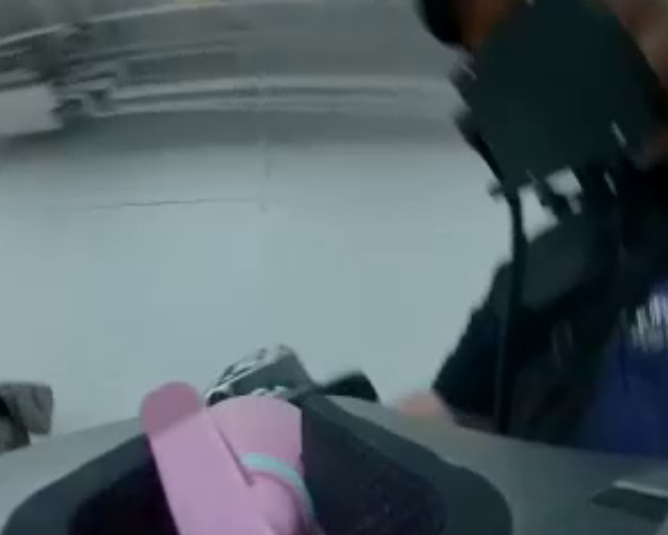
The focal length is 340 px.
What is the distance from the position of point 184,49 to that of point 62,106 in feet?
4.094

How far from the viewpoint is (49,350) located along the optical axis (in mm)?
2181

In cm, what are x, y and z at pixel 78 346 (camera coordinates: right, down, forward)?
(-197.1, 68.9, 225.0)

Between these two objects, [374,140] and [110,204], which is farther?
[374,140]

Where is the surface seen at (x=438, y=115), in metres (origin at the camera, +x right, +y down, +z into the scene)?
(1.117, -1.527, 3.396)

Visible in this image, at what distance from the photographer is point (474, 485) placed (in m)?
0.064

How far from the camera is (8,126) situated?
2.149 m

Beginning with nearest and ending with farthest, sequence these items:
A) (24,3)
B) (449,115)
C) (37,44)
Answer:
1. (24,3)
2. (37,44)
3. (449,115)

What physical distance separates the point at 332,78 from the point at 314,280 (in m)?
2.040

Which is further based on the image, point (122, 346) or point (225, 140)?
point (225, 140)

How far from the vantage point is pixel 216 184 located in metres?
2.871

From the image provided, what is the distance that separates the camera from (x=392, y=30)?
2.873 m

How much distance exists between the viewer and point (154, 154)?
2860 mm

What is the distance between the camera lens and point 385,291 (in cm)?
283.7

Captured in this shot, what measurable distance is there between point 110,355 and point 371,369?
200.3 centimetres

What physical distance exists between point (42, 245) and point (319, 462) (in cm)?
345.8

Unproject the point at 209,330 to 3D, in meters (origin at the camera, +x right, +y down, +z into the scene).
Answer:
(-0.926, 0.495, 2.497)

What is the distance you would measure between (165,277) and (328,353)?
4.624 ft

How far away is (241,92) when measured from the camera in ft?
8.555

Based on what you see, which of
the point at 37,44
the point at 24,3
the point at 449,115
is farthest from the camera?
the point at 449,115

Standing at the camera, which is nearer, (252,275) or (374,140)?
(252,275)

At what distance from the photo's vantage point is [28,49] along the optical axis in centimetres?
196.5

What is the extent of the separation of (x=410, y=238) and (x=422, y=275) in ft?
1.076
